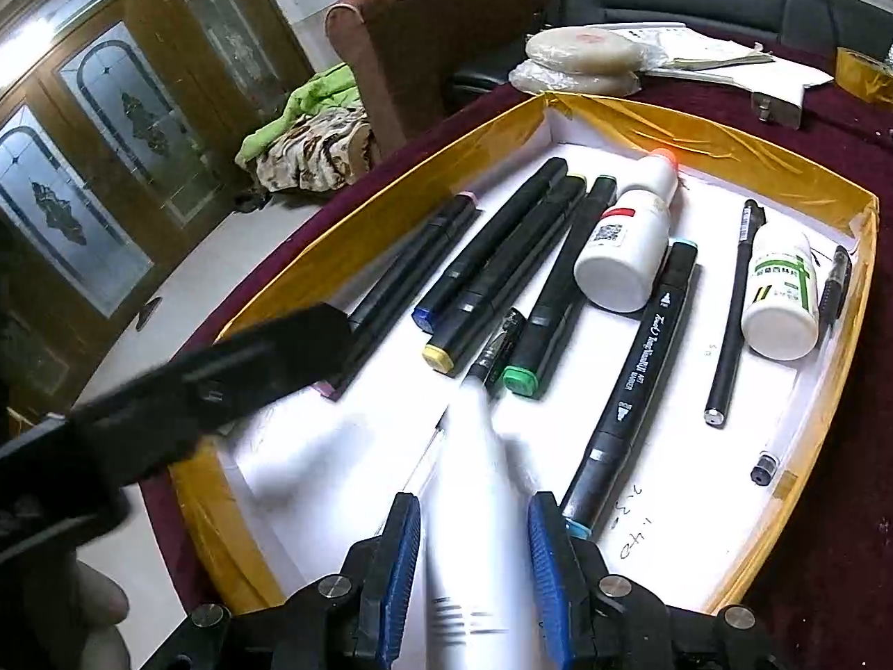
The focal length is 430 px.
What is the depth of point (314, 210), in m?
1.936
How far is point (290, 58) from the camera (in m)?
2.102
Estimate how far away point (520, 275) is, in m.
0.197
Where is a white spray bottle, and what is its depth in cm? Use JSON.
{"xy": [476, 554], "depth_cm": 9.3}
